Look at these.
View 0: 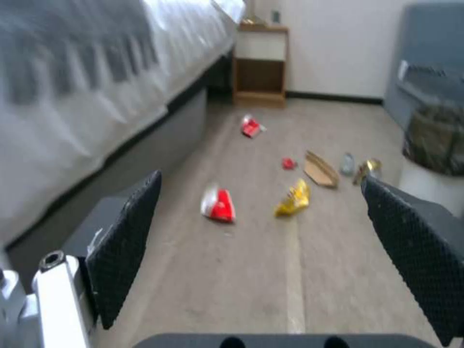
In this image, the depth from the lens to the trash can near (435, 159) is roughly 30.1 inches.
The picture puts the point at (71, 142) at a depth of 17.5 inches.
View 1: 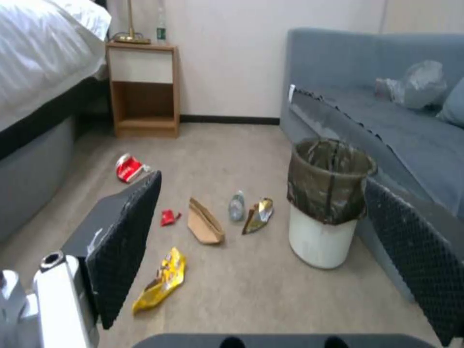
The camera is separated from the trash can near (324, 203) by 26.3 inches.
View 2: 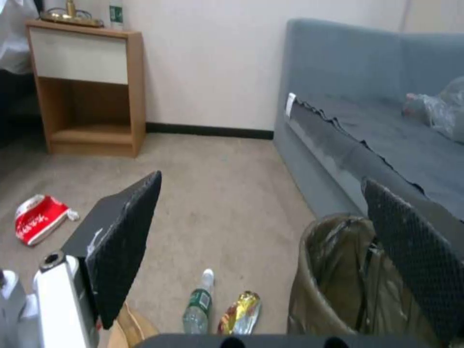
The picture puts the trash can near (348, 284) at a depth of 19.4 inches.
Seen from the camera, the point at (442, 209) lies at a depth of 17.0 inches.
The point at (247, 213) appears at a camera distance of 36.9 inches.
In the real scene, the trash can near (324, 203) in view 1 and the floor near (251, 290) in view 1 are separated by 10.9 inches, point to point.
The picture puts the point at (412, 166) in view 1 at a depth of 25.2 inches.
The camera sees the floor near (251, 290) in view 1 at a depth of 26.5 inches.
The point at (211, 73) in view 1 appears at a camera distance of 70.4 inches.
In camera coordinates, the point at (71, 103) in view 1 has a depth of 44.0 inches.
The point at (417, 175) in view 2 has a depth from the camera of 21.3 inches.
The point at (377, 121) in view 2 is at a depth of 36.6 inches.
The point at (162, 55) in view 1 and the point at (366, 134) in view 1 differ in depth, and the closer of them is the point at (366, 134) in view 1.
